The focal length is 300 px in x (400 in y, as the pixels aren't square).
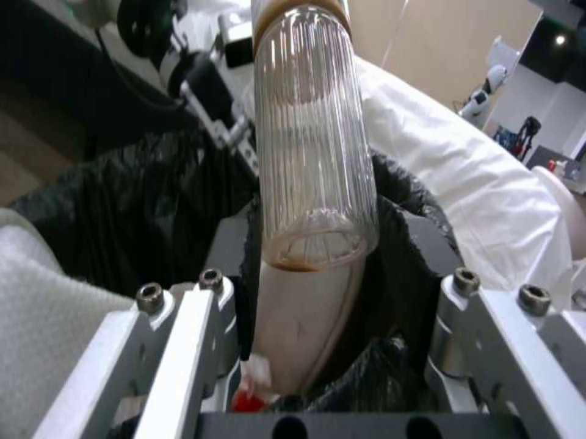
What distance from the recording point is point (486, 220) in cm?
50.7

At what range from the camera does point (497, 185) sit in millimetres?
509

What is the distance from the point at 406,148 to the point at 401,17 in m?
3.527

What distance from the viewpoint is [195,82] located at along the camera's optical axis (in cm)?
23.5

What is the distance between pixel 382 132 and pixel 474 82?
137.40 inches

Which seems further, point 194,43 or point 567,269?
point 567,269

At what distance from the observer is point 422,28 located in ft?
11.181

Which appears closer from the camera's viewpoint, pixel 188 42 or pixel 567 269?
pixel 188 42

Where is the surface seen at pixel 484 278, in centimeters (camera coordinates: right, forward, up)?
(31.8, 49.5, -7.6)

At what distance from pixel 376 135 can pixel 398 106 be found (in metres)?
0.059

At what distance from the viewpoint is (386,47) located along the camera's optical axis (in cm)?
354.9

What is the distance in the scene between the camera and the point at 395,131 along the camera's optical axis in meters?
0.533

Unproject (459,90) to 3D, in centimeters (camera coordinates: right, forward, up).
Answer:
(187.9, 335.7, 109.0)

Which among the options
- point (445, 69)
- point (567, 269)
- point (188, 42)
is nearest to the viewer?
point (188, 42)

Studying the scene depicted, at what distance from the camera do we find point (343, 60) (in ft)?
0.453

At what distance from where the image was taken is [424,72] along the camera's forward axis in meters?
3.453

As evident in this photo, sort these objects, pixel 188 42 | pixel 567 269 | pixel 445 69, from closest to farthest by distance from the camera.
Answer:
pixel 188 42, pixel 567 269, pixel 445 69

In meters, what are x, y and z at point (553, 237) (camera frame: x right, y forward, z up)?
(0.424, 0.484, -0.024)

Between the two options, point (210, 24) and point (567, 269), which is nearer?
point (210, 24)

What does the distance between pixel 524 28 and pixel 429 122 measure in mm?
3678

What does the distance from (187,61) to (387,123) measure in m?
0.391

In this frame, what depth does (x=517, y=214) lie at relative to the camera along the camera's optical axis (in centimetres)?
49.7
